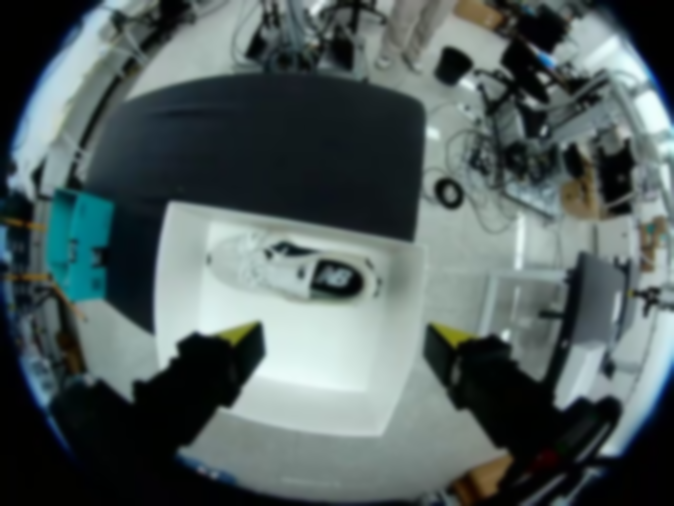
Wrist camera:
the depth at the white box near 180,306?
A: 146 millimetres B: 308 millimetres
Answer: B
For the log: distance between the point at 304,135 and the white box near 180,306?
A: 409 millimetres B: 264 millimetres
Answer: A
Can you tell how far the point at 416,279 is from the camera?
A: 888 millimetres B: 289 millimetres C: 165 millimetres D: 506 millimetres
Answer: B
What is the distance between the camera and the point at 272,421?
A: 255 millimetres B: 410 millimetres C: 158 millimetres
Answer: A
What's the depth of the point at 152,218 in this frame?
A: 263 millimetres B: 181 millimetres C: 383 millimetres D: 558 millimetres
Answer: C
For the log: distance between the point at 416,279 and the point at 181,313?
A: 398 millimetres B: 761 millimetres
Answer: A
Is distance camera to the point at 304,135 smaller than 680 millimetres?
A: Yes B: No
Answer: A
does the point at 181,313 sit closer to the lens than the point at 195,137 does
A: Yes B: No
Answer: A
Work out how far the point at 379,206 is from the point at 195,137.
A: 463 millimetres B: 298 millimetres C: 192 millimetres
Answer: A
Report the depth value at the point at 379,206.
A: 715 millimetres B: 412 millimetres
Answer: B
